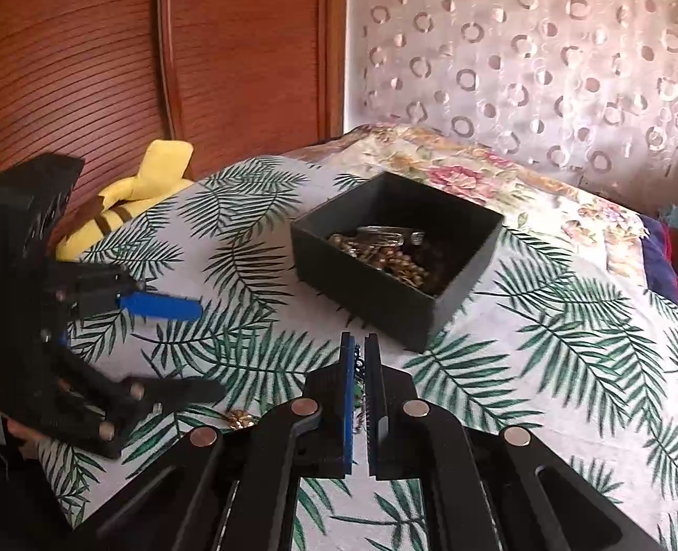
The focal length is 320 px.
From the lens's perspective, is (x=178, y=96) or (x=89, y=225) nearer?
(x=89, y=225)

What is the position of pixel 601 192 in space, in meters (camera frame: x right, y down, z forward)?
(1.601, -0.501, 1.449)

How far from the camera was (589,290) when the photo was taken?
0.818ft

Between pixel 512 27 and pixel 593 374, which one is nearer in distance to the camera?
pixel 593 374

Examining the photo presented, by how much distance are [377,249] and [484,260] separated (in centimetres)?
8.9

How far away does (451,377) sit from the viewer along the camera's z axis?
0.653ft

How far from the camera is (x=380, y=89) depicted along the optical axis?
1975 millimetres

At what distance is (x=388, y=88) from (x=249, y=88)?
1.357m

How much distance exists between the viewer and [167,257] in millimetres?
304

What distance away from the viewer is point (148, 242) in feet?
1.073

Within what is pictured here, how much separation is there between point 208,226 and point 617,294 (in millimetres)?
453

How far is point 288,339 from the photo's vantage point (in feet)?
0.752

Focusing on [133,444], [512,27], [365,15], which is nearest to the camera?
[133,444]

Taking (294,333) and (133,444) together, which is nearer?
(133,444)

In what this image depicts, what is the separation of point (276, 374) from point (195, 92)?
3.042ft

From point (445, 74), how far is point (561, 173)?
3.165 feet

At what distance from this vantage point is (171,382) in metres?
0.137

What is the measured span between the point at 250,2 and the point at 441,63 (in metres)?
1.368

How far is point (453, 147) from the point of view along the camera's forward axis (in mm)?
1267

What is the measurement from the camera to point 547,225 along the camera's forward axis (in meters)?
0.841

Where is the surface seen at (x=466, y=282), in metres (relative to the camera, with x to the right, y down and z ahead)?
(0.092, 0.005, 0.220)

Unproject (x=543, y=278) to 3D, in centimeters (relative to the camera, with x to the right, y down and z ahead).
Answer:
(19.6, 0.4, 26.6)

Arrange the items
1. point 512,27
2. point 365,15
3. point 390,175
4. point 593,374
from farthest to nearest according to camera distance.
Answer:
point 365,15
point 512,27
point 390,175
point 593,374
